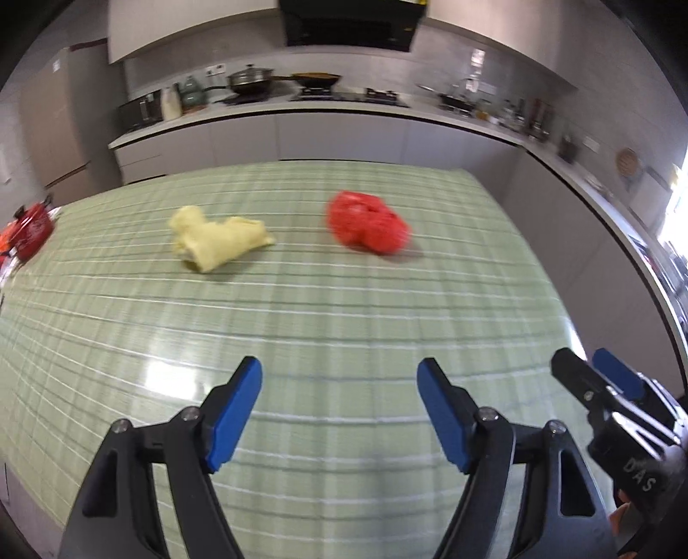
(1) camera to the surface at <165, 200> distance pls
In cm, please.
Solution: 39.4 centimeters from the camera.
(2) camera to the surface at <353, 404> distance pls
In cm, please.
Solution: 19.4 centimeters from the camera.
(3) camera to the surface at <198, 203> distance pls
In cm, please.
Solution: 37.8 centimeters from the camera.
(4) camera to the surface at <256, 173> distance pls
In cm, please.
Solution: 44.0 centimeters from the camera.
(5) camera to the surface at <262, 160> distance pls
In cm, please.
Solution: 143.7 centimeters from the camera.
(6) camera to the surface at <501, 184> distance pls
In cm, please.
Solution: 149.1 centimeters from the camera.
